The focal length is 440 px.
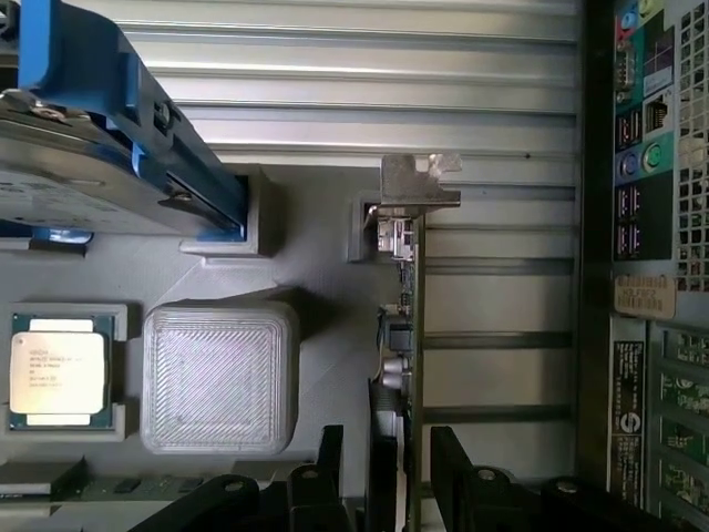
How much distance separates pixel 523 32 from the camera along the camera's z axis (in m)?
0.236

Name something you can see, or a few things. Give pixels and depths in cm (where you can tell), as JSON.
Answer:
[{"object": "gpu", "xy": [406, 292]}, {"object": "gray tray", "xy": [317, 249], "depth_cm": 22.3}]

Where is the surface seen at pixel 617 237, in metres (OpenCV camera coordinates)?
(0.129, -0.016, 0.212)

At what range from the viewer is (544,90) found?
0.775 ft

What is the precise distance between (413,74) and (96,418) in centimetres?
23.4

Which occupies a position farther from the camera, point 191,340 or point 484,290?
point 484,290

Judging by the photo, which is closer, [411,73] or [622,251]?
[622,251]

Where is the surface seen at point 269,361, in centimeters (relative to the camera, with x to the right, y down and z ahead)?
(-1.5, 1.7, 8.1)

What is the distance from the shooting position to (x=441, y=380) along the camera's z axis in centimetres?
23.2

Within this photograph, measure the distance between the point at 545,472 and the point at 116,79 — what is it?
0.257 metres

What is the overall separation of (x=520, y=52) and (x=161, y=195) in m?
0.209

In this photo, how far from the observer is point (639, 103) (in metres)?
0.198

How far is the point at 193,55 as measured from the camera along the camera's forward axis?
22.7 centimetres

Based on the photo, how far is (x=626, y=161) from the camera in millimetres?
206

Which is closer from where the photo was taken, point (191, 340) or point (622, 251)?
point (191, 340)

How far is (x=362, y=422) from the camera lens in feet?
0.731

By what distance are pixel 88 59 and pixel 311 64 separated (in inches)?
7.19

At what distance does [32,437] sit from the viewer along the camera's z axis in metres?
0.202
